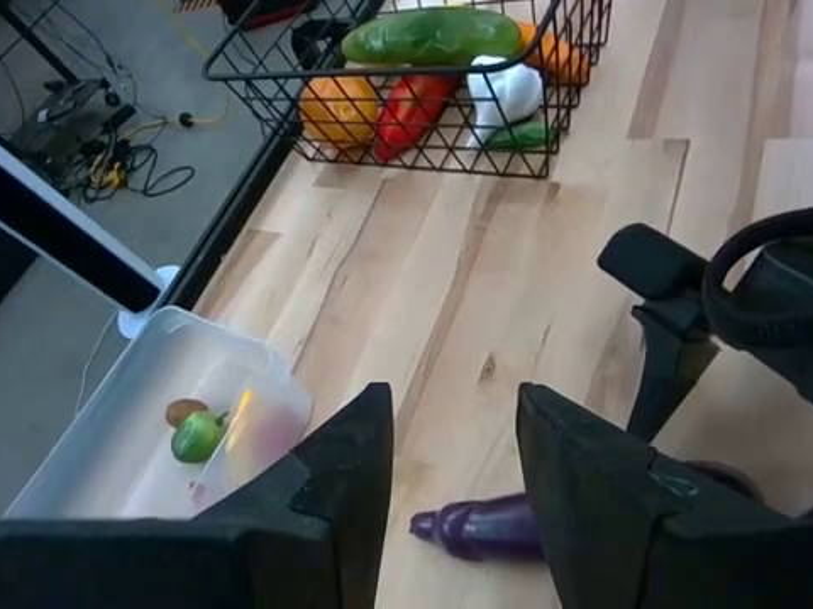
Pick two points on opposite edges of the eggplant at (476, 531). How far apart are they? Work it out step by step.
Actual size ~ 3.0 cm
Opposite edges: (476, 501), (476, 560)
Size in pixels = 560 - 501 = 59 px
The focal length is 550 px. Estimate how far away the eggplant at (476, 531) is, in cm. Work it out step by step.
Distance from the camera = focal length * actual size / size in pixels = 550 * 3.0 / 59 = 28.0 cm
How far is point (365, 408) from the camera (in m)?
0.092
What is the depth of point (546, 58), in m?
0.426
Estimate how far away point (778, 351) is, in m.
0.172
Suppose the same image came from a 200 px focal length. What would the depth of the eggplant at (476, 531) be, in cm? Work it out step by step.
Distance from the camera = focal length * actual size / size in pixels = 200 * 3.0 / 59 = 10.2 cm
